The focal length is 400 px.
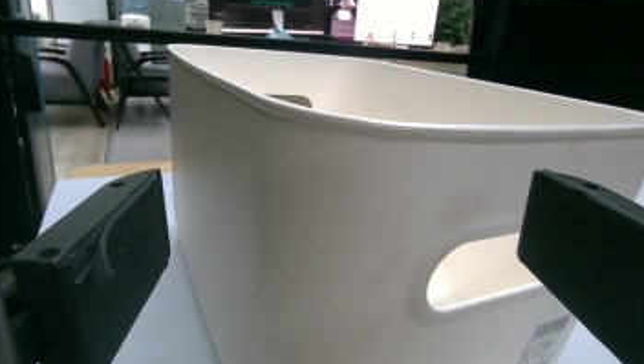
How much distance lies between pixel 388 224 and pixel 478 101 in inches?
7.50

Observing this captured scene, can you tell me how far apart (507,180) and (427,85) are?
202 mm

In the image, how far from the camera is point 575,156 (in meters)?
0.137

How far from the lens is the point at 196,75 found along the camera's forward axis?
17.3cm

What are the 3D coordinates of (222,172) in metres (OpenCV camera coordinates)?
(-0.040, -0.004, 0.155)

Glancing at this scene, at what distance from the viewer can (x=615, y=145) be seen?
14.7 centimetres

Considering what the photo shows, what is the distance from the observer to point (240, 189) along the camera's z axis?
0.136 m

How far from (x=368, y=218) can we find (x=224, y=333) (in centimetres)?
11.1

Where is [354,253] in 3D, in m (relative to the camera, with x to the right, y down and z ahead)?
(0.009, 0.021, 0.115)

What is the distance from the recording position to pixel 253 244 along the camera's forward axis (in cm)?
13.0

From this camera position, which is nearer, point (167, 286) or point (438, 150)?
point (438, 150)

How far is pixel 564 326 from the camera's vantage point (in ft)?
0.637

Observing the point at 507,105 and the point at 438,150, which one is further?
the point at 507,105

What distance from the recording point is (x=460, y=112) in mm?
284

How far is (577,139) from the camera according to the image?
0.134 m

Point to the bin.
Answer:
[390,236]

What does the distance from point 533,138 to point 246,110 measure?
3.43 inches

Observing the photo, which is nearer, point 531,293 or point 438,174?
point 438,174
